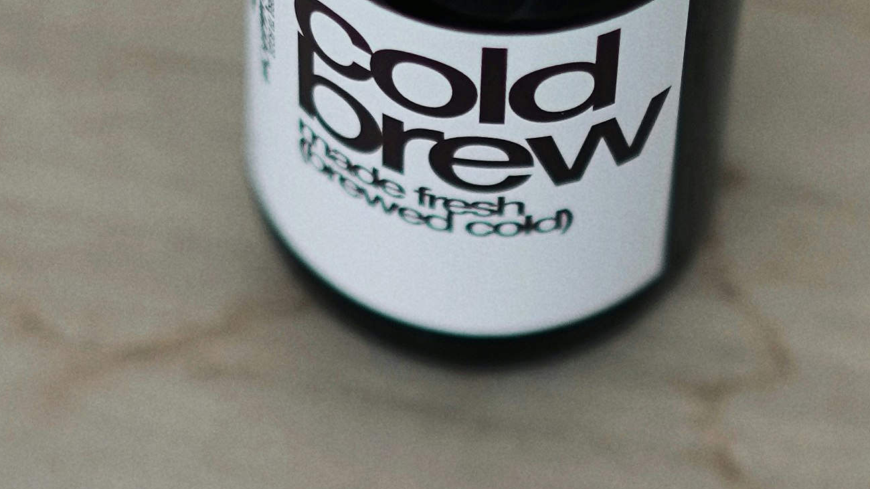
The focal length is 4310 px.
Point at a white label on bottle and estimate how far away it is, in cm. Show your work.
Location: (458, 148)
Endpoints: (248, 64), (668, 225)
Span in pixels = sqrt((668 - 248)^2 + (225 - 64)^2) = 450 px
True span: about 5.5 cm
Depth = focal length * true span / span in pixels = 4310 * 5.5 / 450 = 52.7 cm
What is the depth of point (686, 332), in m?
0.572
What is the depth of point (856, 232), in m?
0.579
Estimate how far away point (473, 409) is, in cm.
56.7
